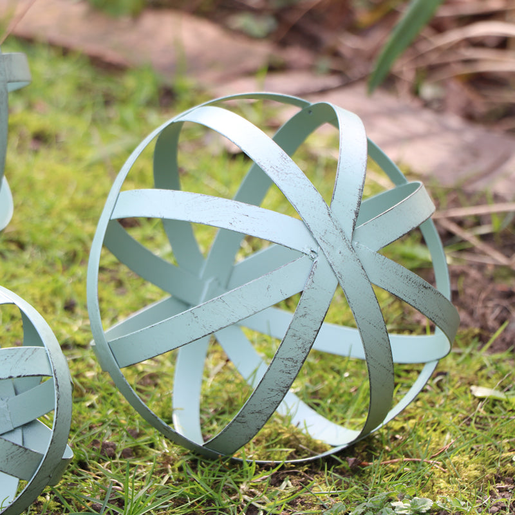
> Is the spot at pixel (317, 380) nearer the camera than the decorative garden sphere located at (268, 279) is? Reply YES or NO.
NO
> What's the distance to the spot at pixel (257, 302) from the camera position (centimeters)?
55.7 centimeters
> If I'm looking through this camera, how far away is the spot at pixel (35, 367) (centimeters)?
55.4 centimeters
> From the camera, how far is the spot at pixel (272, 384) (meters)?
0.558 meters
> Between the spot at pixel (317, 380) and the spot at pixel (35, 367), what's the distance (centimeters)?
26.0 centimeters
